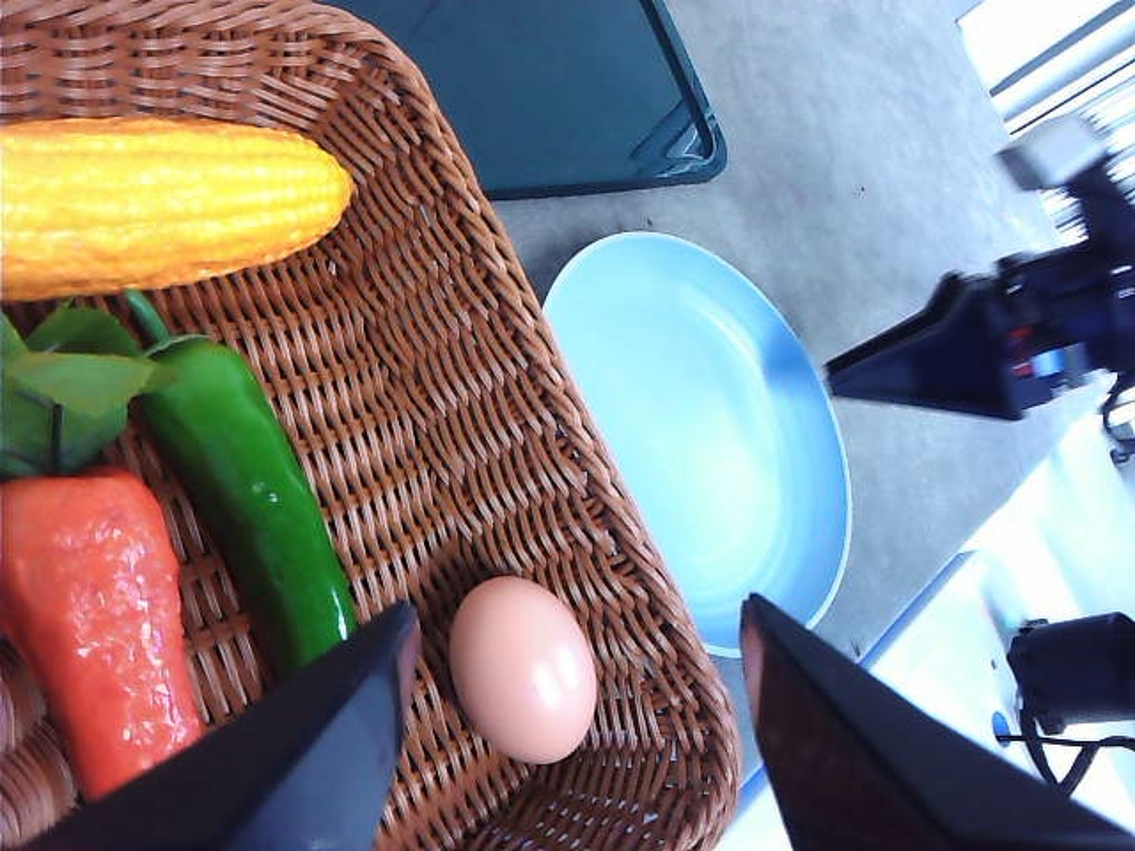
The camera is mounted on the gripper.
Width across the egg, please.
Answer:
4.6 cm.
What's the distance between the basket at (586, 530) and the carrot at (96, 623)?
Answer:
14.4 cm.
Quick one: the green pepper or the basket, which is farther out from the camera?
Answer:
The basket.
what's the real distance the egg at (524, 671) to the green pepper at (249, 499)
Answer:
9.5 cm.
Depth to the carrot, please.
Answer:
18.5 cm.
